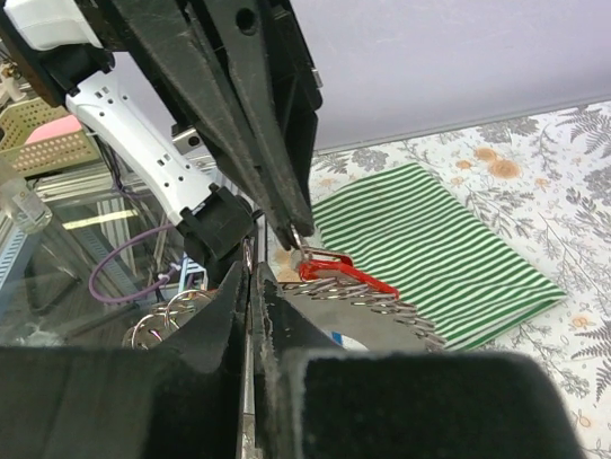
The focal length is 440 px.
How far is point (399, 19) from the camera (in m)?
0.673
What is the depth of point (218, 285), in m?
0.613
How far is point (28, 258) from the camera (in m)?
0.787
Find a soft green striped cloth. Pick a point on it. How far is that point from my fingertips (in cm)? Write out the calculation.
Where the fingertips would meet: pixel (252, 270), depth ≈ 14.9 cm
Soft green striped cloth: pixel (404, 229), depth ≈ 59.7 cm
Forward = object depth − fingertip depth = 59.7 − 14.9 = 44.8 cm
Right of the fingertips ≈ 20.4 cm
Down from the fingertips ≈ 0.1 cm
Total distance = √(forward² + right² + down²) = √(44.8² + 20.4² + 0.1²) = 49.2 cm
